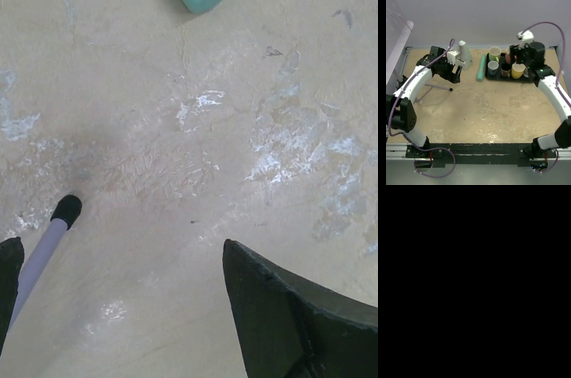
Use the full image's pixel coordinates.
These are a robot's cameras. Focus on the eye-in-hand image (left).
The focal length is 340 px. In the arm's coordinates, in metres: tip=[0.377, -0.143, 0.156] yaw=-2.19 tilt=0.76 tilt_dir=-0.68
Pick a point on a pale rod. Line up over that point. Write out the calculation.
Pale rod: pixel (41, 255)
Spot straight below the gripper: (118, 206)
Gap right in the image ≈ -0.055 m
Gap up in the image ≈ -0.028 m
Image right, in the arm's axes = (cos(yaw), sin(yaw)) = (cos(-2.19), sin(-2.19)) = (-0.580, -0.814)
Image up, in the arm's axes = (-sin(yaw), cos(yaw)) = (0.814, -0.580)
Move = gap right × image right + gap up × image up = -0.055 × (-0.580, -0.814) + (-0.028) × (0.814, -0.580) = (0.009, 0.061) m
Target = tip + move = (0.377, -0.143) + (0.009, 0.061) = (0.386, -0.082) m
Length of the move = √(0.009² + 0.061²) = 0.062 m
Lined up to begin with (within 0.02 m)? 0.062 ≥ 0.02, so no
